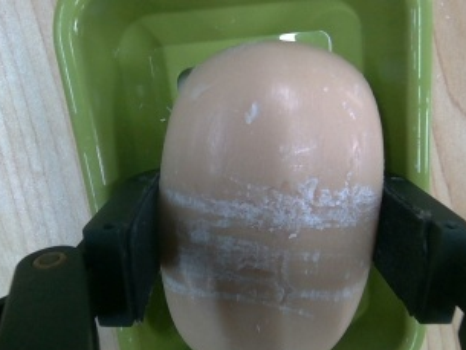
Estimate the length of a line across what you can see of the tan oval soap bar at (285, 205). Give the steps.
Real size: about 4.6 cm
Edge pixels: (161, 196), (377, 213)
Apparent size = sqrt((377 - 161)^2 + (213 - 196)^2) = 217 px
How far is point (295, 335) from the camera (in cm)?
7.1
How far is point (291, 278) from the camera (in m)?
0.067
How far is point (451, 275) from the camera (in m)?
0.067
